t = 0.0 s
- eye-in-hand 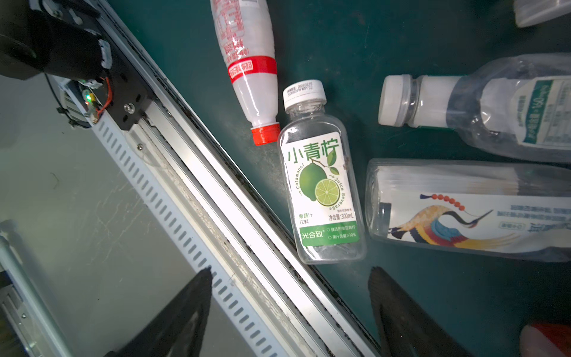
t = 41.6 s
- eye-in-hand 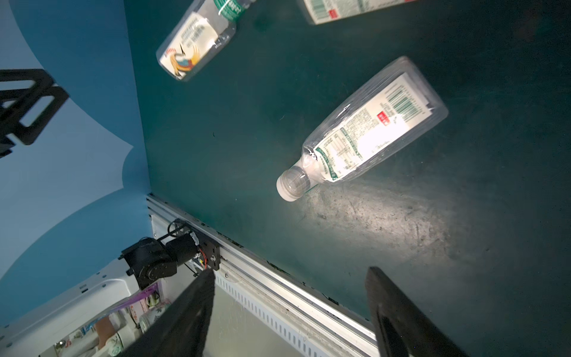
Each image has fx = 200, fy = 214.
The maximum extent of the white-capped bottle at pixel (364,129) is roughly 7.8 inches.
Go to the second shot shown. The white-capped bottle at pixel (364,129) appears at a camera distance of 7.2 inches.
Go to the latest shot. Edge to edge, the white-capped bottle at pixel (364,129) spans 2.5 inches.
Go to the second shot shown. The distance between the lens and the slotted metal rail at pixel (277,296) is 15.2 inches.
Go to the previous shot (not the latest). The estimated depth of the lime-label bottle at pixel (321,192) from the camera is 7.2 inches.
